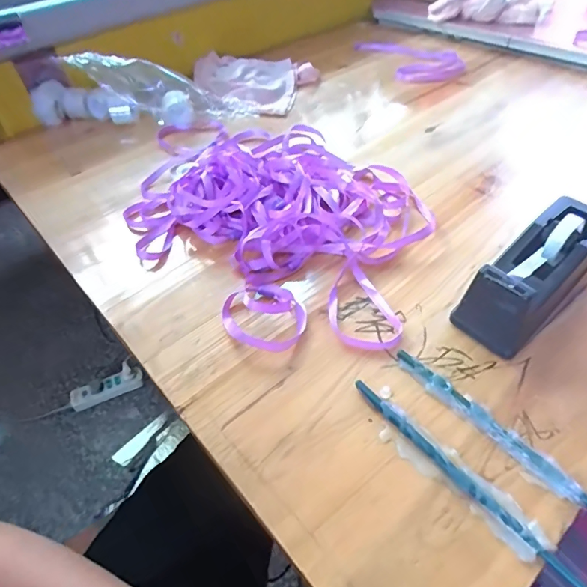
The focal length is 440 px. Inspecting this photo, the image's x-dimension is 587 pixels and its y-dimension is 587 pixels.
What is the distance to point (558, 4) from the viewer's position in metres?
0.96

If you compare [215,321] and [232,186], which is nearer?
[215,321]

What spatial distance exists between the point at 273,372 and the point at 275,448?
2.62 inches

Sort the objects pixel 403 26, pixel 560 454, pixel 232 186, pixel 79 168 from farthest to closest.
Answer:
1. pixel 403 26
2. pixel 79 168
3. pixel 232 186
4. pixel 560 454

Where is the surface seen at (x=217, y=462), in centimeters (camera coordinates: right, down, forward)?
(-5.5, 12.2, 31.6)

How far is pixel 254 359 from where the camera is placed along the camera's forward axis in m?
0.38

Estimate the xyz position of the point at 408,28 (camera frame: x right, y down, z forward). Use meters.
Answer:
(0.252, -0.582, 0.959)

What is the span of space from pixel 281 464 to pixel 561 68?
83.2 centimetres

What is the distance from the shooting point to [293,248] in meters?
0.46

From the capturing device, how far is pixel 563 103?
2.253ft

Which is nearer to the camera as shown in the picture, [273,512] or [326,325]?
[273,512]

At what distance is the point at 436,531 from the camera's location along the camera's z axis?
277 mm

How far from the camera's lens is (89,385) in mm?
1189

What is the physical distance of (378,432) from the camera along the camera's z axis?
324 mm

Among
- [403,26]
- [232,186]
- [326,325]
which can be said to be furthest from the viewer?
[403,26]

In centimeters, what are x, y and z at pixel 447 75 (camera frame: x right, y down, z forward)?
(27.4, -38.7, 77.8)

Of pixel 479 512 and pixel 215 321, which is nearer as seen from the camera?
pixel 479 512

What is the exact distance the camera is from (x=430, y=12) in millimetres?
910

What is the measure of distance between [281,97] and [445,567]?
0.69 m

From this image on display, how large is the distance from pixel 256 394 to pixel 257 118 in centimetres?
49.0

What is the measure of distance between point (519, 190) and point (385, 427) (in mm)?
355

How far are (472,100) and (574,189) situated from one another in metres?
0.28

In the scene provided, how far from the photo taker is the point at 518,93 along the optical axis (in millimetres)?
717
